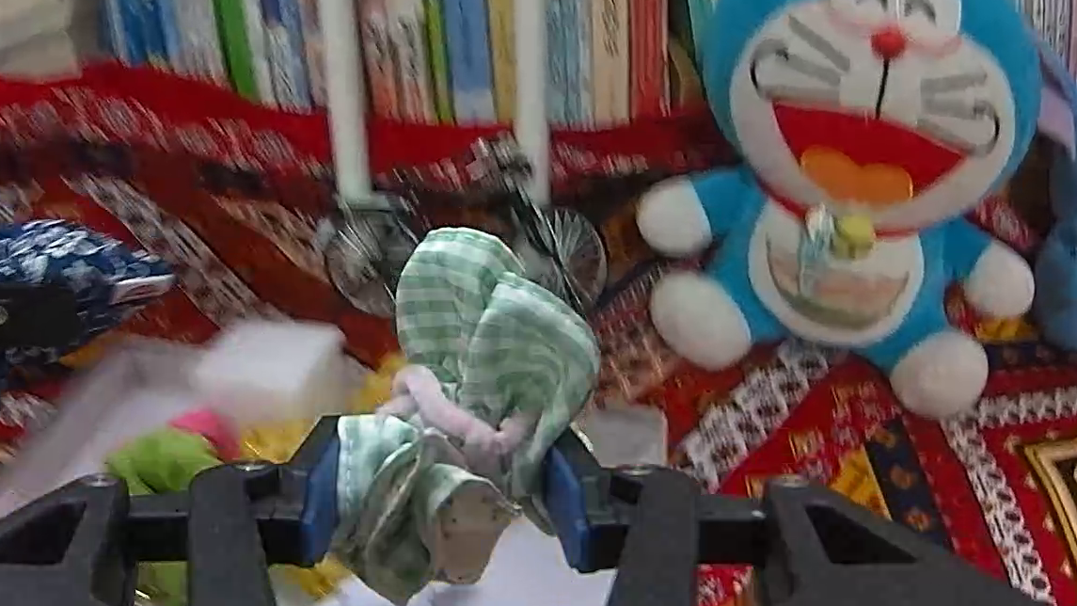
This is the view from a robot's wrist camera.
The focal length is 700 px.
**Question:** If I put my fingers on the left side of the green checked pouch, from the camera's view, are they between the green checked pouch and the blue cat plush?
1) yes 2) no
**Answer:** 2

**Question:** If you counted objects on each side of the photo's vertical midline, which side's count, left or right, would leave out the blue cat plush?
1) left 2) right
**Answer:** 1

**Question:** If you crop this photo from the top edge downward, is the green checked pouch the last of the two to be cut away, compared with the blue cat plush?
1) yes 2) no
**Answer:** 1

